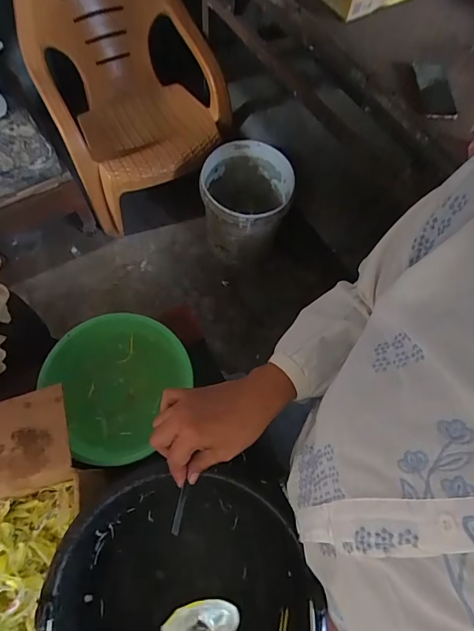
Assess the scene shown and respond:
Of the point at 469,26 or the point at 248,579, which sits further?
the point at 469,26

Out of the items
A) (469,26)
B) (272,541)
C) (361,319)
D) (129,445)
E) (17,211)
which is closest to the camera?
(361,319)

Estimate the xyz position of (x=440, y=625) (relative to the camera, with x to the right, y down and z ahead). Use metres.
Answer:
(0.108, 0.165, 0.209)

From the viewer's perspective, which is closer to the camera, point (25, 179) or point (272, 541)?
point (272, 541)

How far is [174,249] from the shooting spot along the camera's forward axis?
1.536 metres

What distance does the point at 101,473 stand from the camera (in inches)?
21.06

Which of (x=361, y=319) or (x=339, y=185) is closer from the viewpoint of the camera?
(x=361, y=319)

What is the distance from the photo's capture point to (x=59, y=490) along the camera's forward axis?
0.549 metres

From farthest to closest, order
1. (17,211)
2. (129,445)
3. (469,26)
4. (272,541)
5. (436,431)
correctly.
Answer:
1. (17,211)
2. (469,26)
3. (129,445)
4. (272,541)
5. (436,431)

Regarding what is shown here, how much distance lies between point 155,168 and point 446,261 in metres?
1.206

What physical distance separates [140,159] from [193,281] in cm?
47.8

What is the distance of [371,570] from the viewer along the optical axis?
24.4 centimetres

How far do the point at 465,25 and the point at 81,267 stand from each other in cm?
139.0

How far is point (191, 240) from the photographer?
154.4 cm

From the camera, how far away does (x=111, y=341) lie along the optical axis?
664mm

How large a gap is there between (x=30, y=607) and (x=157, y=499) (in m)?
0.228

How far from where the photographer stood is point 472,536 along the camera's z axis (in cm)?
19.9

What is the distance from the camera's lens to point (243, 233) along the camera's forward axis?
1.295 metres

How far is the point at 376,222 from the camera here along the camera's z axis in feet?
4.499

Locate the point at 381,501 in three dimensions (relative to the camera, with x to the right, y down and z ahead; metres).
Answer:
(0.091, 0.118, 0.248)

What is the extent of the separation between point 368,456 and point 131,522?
344 mm

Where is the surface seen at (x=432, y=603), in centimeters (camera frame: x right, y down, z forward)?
(10.6, 15.7, 21.4)

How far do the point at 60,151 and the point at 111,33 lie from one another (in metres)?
0.531
